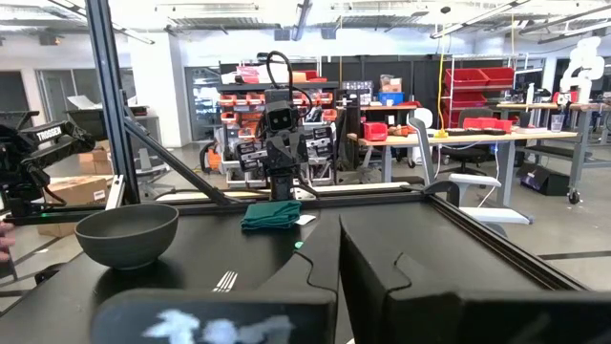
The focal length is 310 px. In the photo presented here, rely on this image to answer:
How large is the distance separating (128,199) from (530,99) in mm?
4051

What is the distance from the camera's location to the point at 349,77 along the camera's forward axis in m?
4.309

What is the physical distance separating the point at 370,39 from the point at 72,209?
4.715 meters

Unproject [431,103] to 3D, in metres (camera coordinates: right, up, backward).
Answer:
(1.788, 0.991, -4.389)

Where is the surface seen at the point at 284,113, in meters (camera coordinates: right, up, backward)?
(-0.044, 0.114, -0.587)

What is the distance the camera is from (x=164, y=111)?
477.9cm

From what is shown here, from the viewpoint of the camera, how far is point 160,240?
477 mm

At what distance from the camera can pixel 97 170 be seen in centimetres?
376.4

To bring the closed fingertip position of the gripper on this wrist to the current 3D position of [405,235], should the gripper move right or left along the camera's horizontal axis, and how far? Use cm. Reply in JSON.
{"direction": "right", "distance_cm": 17.7}

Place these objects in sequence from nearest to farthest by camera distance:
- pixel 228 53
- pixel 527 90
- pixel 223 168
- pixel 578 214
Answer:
pixel 223 168 → pixel 578 214 → pixel 527 90 → pixel 228 53

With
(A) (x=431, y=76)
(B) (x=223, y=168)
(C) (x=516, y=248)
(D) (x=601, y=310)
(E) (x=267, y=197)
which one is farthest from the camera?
(A) (x=431, y=76)

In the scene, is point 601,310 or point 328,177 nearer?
point 601,310

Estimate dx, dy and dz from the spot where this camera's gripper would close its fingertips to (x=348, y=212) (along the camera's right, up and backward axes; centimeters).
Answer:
(8.7, -7.4, -60.0)

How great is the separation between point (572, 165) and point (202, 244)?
3.657 m

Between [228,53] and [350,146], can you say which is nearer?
[350,146]

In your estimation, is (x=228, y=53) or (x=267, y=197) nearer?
(x=267, y=197)

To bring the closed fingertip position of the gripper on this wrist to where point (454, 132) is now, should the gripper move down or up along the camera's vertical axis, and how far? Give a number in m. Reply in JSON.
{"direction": "up", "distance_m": 0.369}

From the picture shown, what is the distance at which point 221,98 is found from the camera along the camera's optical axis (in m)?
2.218

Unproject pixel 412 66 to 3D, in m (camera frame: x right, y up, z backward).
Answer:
(1.503, 1.502, -4.316)

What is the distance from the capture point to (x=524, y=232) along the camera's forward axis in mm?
2367

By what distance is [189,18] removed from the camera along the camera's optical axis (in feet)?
15.161

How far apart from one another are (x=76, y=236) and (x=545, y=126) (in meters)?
3.590

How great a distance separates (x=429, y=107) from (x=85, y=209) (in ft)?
14.574

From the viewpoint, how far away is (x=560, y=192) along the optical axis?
3094mm

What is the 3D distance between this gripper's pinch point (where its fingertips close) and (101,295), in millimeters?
464

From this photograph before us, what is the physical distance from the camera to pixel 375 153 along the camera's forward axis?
3677mm

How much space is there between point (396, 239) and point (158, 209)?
1.463ft
